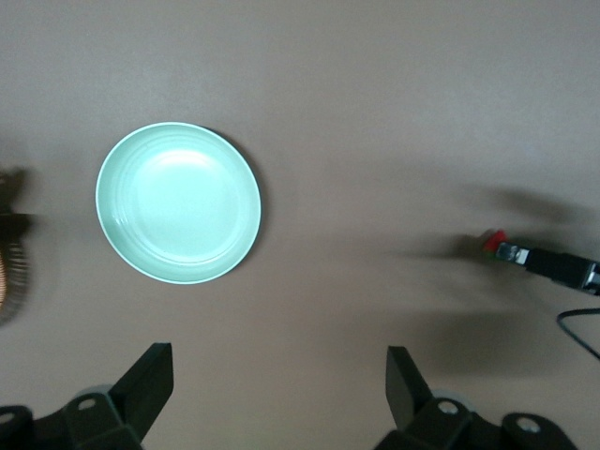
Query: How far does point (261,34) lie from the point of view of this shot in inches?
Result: 16.2 inches
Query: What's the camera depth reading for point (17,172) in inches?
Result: 17.7 inches
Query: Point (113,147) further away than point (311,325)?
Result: nope
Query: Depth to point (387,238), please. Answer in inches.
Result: 18.7 inches
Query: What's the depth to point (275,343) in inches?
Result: 20.2 inches
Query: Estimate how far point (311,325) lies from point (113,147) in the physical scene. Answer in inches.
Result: 13.2 inches
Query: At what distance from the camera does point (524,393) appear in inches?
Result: 21.1 inches
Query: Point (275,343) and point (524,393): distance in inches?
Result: 15.0 inches
